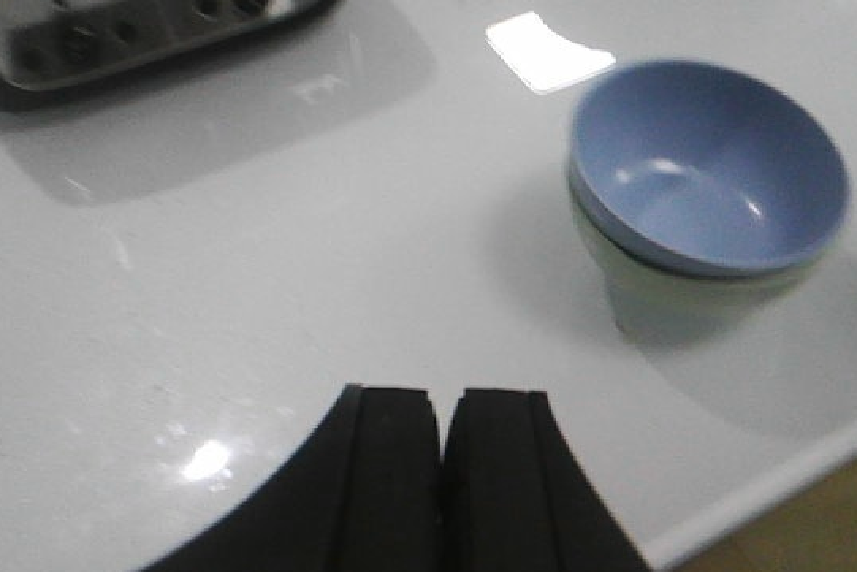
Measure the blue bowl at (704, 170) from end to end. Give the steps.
Actual size ≈ 13.5 cm
Opposite edges: (572, 169), (845, 169)
Apparent size = 845 - 572 = 273 px
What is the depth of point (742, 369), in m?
0.382
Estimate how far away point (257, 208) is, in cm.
46.7
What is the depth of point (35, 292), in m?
0.432
